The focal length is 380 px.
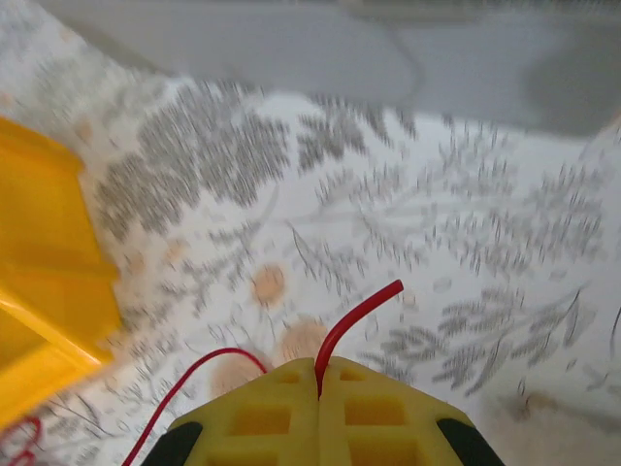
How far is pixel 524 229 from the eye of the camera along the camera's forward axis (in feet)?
0.55

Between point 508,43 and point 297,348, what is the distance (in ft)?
0.51

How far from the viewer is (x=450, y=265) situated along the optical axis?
17.5cm

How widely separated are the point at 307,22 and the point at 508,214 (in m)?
0.12

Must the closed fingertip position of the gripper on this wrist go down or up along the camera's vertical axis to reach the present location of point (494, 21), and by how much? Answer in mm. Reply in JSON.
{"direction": "up", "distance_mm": 100}

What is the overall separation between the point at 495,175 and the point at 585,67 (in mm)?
61

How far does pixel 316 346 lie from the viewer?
0.19 metres

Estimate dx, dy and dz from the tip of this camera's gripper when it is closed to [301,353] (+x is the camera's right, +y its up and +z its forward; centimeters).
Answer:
(-0.7, -2.5, 9.7)

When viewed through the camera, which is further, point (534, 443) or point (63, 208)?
point (63, 208)

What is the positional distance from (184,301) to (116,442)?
9.0 cm

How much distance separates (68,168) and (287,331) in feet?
0.63

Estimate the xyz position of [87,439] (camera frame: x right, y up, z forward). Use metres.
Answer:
(-0.134, -0.123, 0.223)

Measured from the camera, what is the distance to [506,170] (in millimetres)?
175

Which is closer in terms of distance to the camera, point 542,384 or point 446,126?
point 542,384

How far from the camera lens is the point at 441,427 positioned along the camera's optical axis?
0.06m

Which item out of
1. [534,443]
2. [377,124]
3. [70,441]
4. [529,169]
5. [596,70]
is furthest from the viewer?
[70,441]

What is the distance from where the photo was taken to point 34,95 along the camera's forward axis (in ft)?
1.00

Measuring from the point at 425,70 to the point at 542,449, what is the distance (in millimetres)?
159

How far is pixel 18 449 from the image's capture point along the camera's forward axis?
238mm

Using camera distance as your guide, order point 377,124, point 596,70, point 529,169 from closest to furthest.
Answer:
point 596,70
point 529,169
point 377,124

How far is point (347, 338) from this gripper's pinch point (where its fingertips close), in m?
0.09

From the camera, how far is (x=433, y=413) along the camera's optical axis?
0.06 metres

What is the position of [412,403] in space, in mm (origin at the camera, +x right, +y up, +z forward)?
(18, -31, 68)

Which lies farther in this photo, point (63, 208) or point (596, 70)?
point (63, 208)

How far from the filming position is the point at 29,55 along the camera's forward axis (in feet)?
1.04

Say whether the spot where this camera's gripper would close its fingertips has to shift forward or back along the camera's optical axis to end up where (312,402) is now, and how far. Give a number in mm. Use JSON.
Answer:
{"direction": "back", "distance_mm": 24}

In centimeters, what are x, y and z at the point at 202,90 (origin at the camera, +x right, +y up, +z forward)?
(-7.2, 9.2, 24.6)
